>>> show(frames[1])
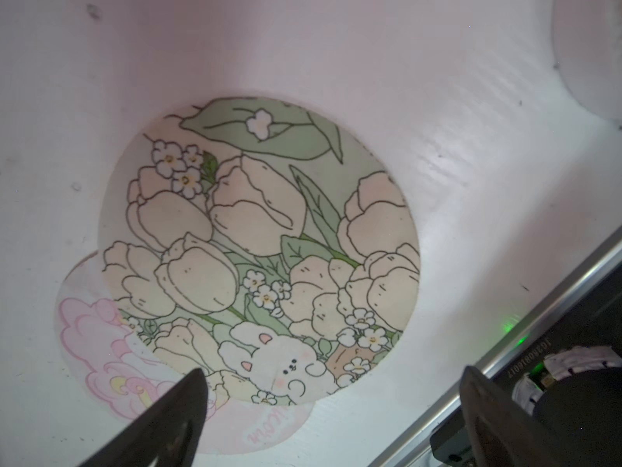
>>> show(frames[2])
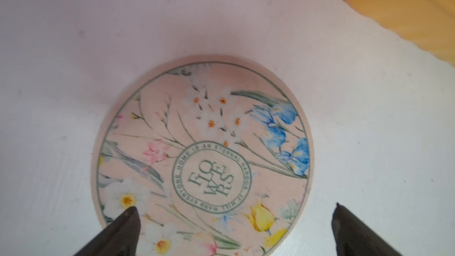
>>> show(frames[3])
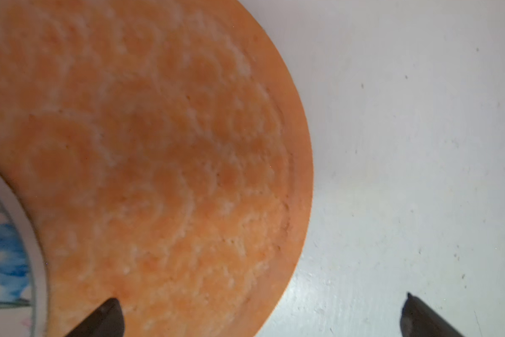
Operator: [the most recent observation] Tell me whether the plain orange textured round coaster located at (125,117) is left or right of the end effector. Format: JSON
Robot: {"answer": "left"}
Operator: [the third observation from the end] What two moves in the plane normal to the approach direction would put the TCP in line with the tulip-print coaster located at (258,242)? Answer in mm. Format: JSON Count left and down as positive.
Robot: {"left_mm": 45, "down_mm": -20}
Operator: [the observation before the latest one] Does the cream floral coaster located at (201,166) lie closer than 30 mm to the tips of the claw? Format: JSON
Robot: {"answer": false}
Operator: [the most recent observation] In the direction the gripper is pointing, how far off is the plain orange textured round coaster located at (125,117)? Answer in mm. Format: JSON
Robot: {"answer_mm": 62}
